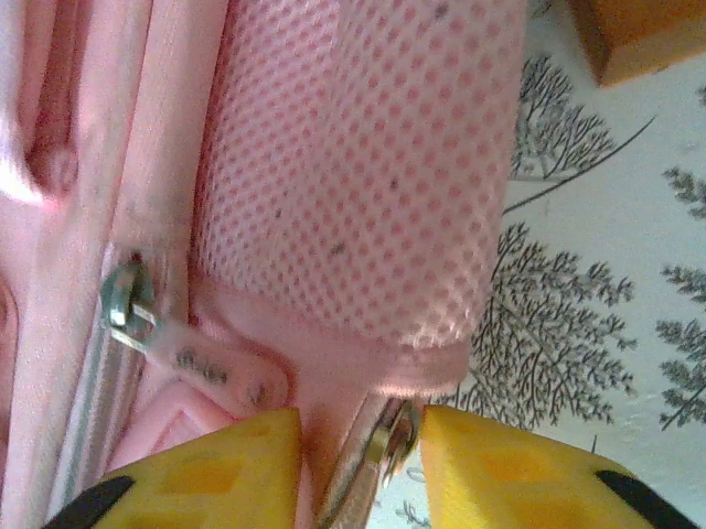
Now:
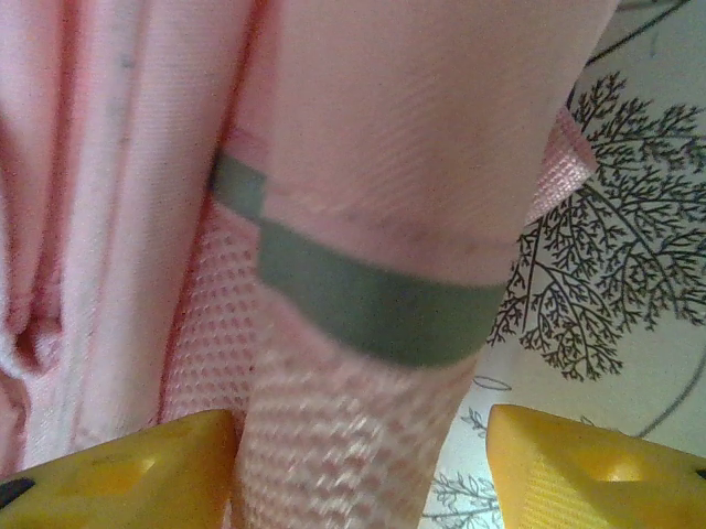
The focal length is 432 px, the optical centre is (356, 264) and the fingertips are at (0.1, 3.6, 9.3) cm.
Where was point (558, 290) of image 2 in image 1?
[482, 390]
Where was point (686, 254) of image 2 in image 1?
[576, 363]
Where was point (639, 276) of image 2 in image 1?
[544, 379]
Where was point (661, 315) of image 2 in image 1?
[561, 412]
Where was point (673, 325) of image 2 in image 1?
[570, 420]
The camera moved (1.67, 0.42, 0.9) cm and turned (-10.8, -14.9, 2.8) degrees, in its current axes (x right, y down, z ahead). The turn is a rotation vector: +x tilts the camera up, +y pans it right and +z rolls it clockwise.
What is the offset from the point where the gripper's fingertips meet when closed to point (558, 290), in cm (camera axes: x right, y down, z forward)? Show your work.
Same point in image 1: (482, 390)
Lens distortion: small
Without the rotation = (482, 390) rotated by (10.8, 14.9, -2.8) degrees = (614, 305)
Disparity in x = 614 − 558 = 56 px
Pixels from centre = 614 − 356 = 258 px
Depth = (focal length × move right − pixels from centre × move ahead) / disparity = (432 × 1.67 − 258 × 0.9) / 56 = (721.44 − 232.2) / 56 = 489.24 / 56 = 8.7 cm
Right of the camera = (x − centre x) × depth / focal length = (558 − 356) × 8.7 / 432 = 4.1 cm
Down from the camera = (y − centre y) × depth / focal length = (290 − 264) × 8.7 / 432 = 0.5 cm
From the fingertips = (right, down, depth) − fingertips = (4.1, 0.5, 8.7) − (0.1, 3.6, 9.3) = (4.0, -3.1, -0.6) cm
Between the fingers? no
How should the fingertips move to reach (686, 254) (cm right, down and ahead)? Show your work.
Same point in image 1: (576, 363)
Lens distortion: small
Without the rotation = (576, 363) rotated by (10.8, 14.9, -2.8) degrees = (738, 275)
Disparity in x = 738 − 686 = 52 px
Pixels from centre = 738 − 356 = 382 px
Depth = (focal length × move right − pixels from centre × move ahead) / disparity = (432 × 1.67 − 382 × 0.9) / 52 = (721.44 − 343.8) / 52 = 377.64 / 52 = 7.3 cm
Right of the camera = (x − centre x) × depth / focal length = (686 − 356) × 7.3 / 432 = 5.6 cm
Down from the camera = (y − centre y) × depth / focal length = (254 − 264) × 7.3 / 432 = -0.2 cm
From the fingertips = (right, down, depth) − fingertips = (5.6, -0.2, 7.3) − (0.1, 3.6, 9.3) = (5.5, -3.8, -2.0) cm
Between the fingers? no
